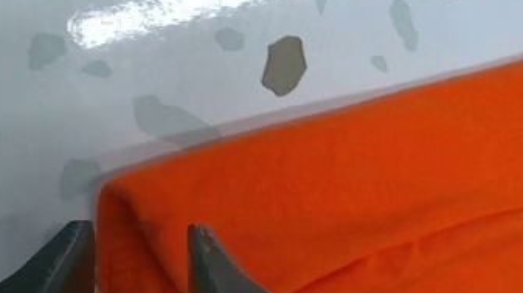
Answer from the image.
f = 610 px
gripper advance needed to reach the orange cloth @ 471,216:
3 cm.
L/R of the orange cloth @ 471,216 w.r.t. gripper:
Right.
